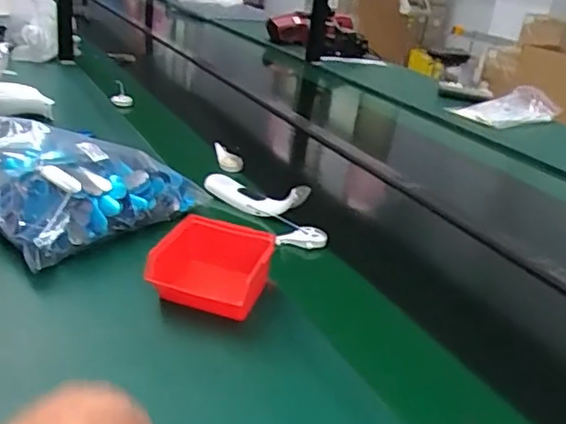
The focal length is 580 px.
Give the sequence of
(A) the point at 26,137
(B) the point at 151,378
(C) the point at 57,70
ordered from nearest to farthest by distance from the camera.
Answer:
(B) the point at 151,378 → (A) the point at 26,137 → (C) the point at 57,70

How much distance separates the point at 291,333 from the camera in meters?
0.666

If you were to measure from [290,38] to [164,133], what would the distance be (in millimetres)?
1202

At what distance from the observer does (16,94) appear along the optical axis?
1.301 meters

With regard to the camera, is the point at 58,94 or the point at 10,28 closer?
the point at 58,94

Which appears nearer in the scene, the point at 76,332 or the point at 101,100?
the point at 76,332

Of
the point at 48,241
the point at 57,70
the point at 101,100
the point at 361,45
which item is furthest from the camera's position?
the point at 361,45

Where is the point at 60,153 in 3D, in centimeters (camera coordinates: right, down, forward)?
(-32.9, -8.7, 83.9)

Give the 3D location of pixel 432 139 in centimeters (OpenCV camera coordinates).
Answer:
(44.3, -21.7, 175.4)

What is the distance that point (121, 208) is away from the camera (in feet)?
2.605

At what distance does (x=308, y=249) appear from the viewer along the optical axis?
87.8 cm

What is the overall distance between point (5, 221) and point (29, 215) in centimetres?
4.4

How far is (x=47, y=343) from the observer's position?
1.876ft

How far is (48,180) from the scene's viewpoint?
74.7 centimetres

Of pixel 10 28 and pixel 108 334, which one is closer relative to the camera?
pixel 108 334

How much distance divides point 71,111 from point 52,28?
408 mm

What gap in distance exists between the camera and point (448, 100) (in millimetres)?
1989

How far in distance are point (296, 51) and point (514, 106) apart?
1.103 meters

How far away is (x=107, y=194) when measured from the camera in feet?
2.595

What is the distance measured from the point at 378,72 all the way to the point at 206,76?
0.697 m

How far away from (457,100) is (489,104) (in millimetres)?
214

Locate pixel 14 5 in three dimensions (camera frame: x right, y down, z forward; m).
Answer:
(-0.939, -0.721, 1.968)

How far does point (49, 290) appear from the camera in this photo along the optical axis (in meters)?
0.672
